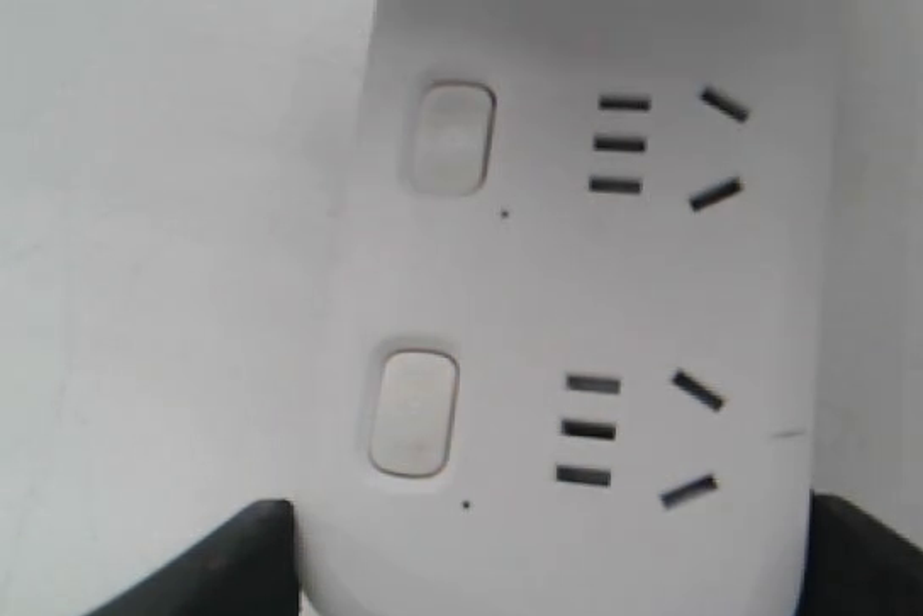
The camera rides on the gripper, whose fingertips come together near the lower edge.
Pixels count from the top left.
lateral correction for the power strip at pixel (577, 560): 0.3 cm to the right.
